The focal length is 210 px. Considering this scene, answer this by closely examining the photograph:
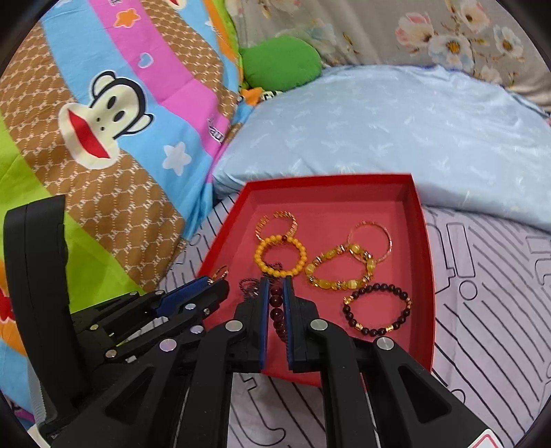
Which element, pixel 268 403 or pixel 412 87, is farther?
pixel 412 87

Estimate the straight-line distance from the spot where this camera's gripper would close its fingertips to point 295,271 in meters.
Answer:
0.11

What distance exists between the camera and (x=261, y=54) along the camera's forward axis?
0.63 m

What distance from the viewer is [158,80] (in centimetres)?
32.3

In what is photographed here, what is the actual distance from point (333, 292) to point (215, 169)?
33.6 centimetres

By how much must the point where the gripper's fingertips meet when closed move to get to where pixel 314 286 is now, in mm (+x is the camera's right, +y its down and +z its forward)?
(41, 24, 99)

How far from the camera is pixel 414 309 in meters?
0.17

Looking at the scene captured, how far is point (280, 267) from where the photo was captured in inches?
9.94

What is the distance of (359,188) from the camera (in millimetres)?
268

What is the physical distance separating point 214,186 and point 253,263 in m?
0.22

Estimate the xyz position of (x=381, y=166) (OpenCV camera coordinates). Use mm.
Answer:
(151, -93, 270)

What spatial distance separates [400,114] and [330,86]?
0.36m

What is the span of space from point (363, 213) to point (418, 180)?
93 mm

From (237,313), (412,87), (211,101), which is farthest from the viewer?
(412,87)

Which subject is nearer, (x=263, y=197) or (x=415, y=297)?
(x=415, y=297)

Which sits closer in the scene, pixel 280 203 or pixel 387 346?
pixel 387 346

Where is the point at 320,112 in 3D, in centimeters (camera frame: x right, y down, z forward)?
(10.5, -28.6, 44.8)

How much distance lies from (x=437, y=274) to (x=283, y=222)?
0.708 feet

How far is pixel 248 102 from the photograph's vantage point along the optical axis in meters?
0.60

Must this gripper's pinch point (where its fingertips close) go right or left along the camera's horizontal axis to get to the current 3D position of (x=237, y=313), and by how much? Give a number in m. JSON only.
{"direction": "left", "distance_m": 0.019}

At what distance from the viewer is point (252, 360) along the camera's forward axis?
6.5cm

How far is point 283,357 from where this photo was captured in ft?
0.61

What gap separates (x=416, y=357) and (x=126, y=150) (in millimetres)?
472

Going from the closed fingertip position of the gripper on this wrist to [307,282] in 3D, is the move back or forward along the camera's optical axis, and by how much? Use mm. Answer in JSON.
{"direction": "forward", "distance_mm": 106}

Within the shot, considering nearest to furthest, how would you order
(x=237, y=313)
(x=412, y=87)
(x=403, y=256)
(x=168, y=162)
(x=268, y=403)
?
(x=237, y=313)
(x=268, y=403)
(x=403, y=256)
(x=168, y=162)
(x=412, y=87)

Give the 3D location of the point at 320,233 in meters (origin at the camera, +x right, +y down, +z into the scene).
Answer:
(0.057, 0.002, 0.273)

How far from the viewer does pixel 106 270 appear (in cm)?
26.0
